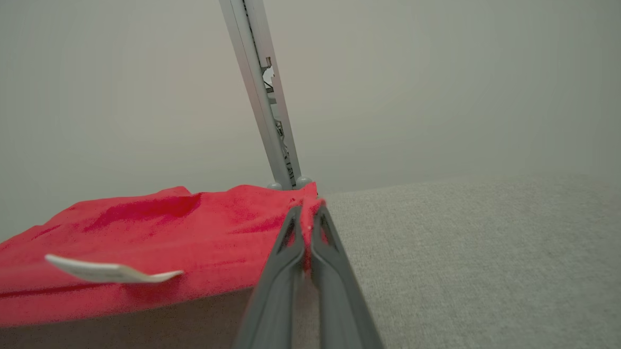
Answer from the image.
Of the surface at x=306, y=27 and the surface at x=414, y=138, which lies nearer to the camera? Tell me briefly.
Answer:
I'd say the surface at x=306, y=27.
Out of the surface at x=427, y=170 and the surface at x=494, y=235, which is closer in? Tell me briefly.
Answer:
Pretty sure it's the surface at x=494, y=235.
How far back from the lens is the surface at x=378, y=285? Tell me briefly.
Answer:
Close to 7.8 in.
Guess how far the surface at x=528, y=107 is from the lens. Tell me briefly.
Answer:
Somewhere near 19.3 in.
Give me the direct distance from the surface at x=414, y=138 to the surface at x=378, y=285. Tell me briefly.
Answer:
Best guess: 16.0 in.
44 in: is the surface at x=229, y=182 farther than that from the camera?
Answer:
nope
